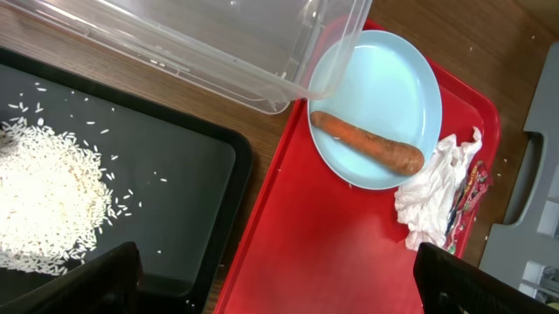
How far off is the black tray at (163, 142) from the hand's fingertips? No need to be exact. About 22 cm
The plate at (385, 100): left or right of the hand? Right
how far do the fingers have to go forward to get to the carrot at (398, 156)
No need to be exact. About 22 cm
Does the carrot at (398, 156) lie on the left-hand or right-hand side of the gripper? Right
